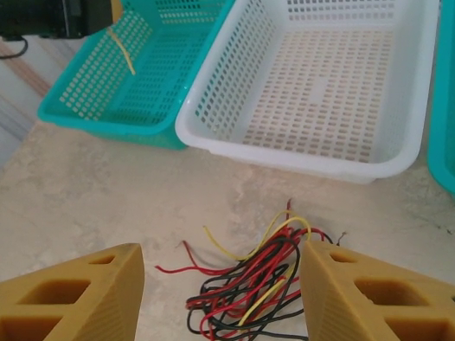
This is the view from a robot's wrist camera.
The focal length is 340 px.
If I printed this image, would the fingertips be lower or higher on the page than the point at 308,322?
Higher
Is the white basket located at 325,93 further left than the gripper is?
No
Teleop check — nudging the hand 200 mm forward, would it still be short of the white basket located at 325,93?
Yes
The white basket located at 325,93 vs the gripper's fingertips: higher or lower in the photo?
Higher
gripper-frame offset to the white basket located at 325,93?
Right 147 mm, then down 96 mm, then forward 398 mm
